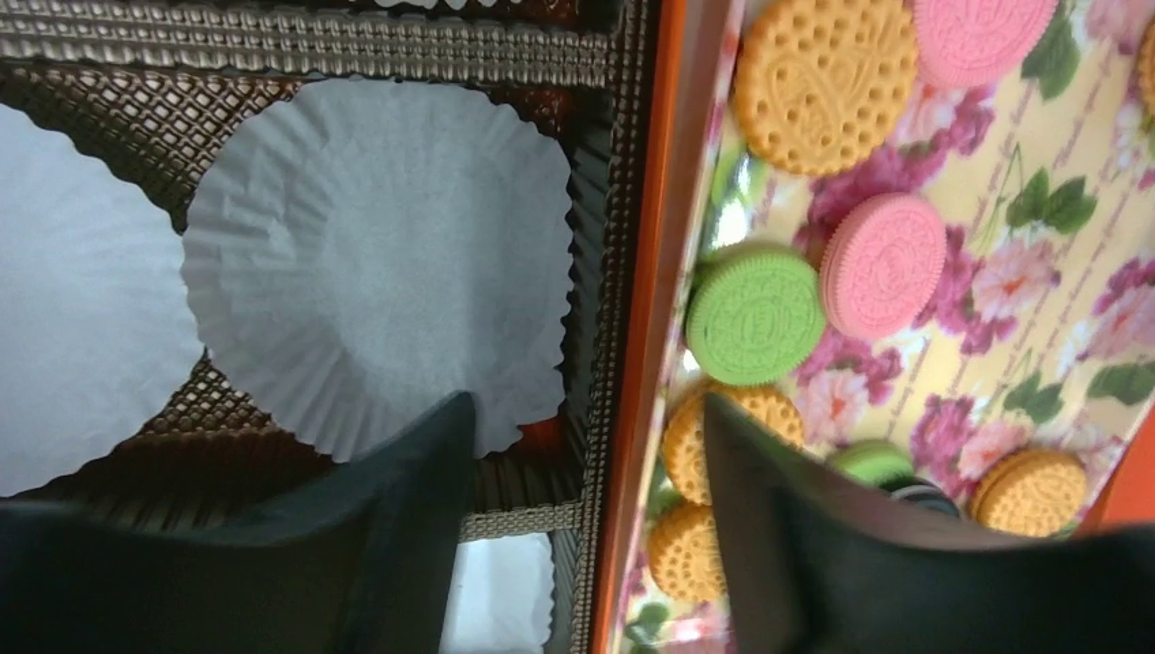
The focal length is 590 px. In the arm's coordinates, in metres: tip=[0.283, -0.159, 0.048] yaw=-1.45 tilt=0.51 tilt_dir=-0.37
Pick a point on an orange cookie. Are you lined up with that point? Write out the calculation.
Orange cookie: at (824, 82)
Where the gripper would land: (587, 403)
Error right in the picture ≈ 0.064 m
Error up in the picture ≈ 0.075 m
Picture right, in the arm's axes = (cos(yaw), sin(yaw)) = (cos(-1.45), sin(-1.45)) = (0.121, -0.993)
Picture up, in the arm's axes = (-sin(yaw), cos(yaw)) = (0.993, 0.121)
Move = error right * picture right + error up * picture up = 0.064 * (0.121, -0.993) + 0.075 * (0.993, 0.121) = (0.082, -0.054) m
New position = tip + move = (0.283, -0.159) + (0.082, -0.054) = (0.365, -0.213) m
Distance to move = sqrt(0.082^2 + (-0.054)^2) = 0.098 m
Lined up (within 0.02 m)? 0.098 >= 0.02, so no
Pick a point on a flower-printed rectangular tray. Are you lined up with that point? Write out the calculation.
Flower-printed rectangular tray: at (1016, 367)
Where the gripper would land: (587, 403)
Error right in the picture ≈ 0.179 m
Error up in the picture ≈ -0.028 m, after correcting for the viewing angle (in raw pixels, the point is above the landing spot)
Picture right, in the arm's axes = (cos(yaw), sin(yaw)) = (cos(-1.45), sin(-1.45)) = (0.121, -0.993)
Picture up, in the arm's axes = (-sin(yaw), cos(yaw)) = (0.993, 0.121)
Move = error right * picture right + error up * picture up = 0.179 * (0.121, -0.993) + (-0.028) * (0.993, 0.121) = (-0.006, -0.181) m
New position = tip + move = (0.283, -0.159) + (-0.006, -0.181) = (0.277, -0.340) m
Distance to move = sqrt((-0.006)^2 + (-0.181)^2) = 0.181 m
Lined up (within 0.02 m)? 0.181 >= 0.02, so no
